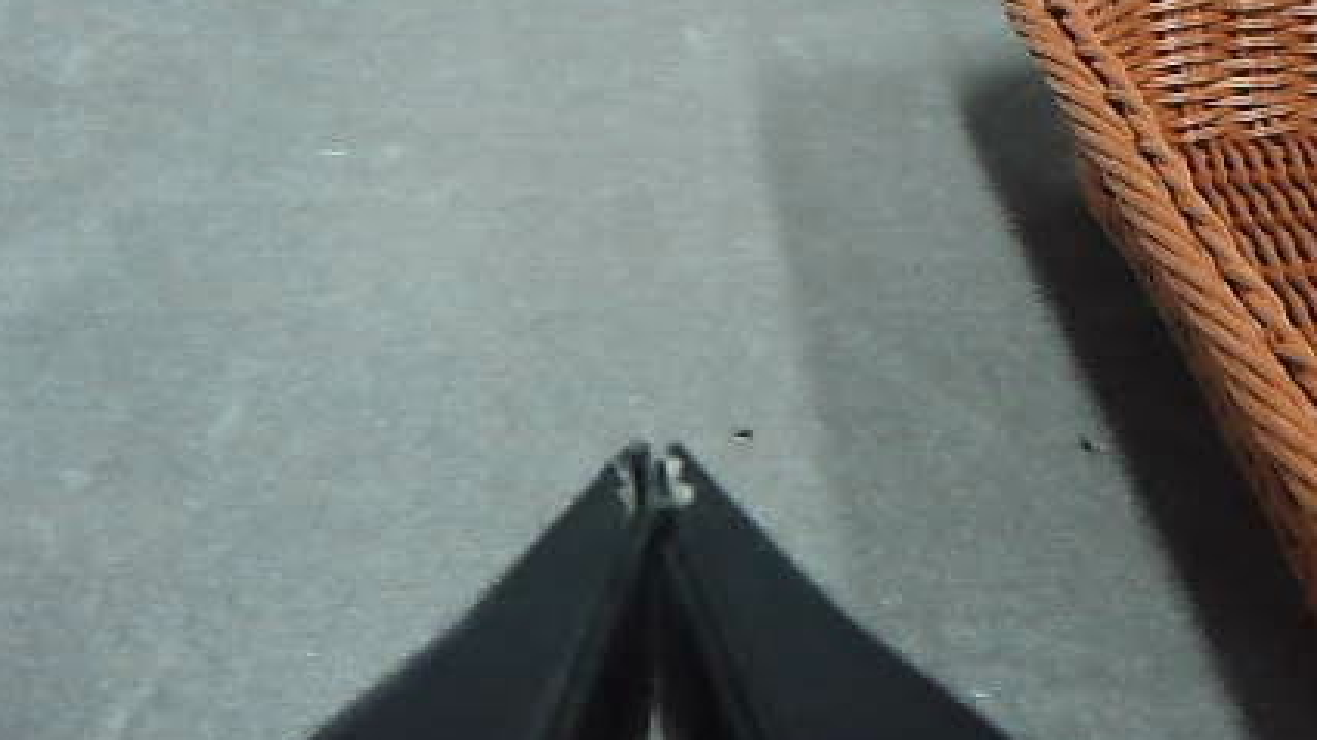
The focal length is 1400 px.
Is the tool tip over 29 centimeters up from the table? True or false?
false
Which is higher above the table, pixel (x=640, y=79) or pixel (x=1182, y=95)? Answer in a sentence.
It's pixel (x=1182, y=95).
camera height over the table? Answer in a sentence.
The camera is at 21.3 centimeters.
